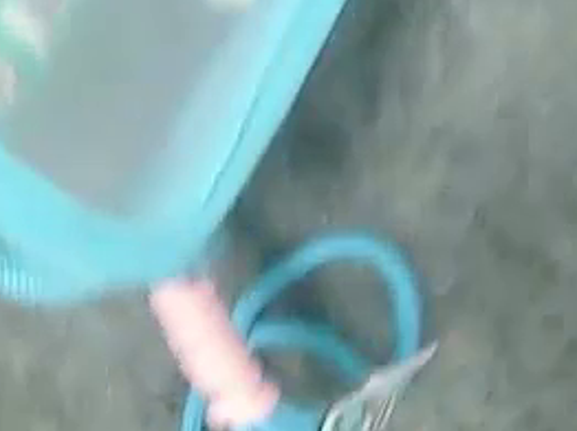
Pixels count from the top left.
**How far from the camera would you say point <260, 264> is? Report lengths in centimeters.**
About 24.5 centimeters

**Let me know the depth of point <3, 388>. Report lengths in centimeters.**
About 23.9 centimeters

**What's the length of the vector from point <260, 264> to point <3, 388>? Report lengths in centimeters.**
About 7.1 centimeters

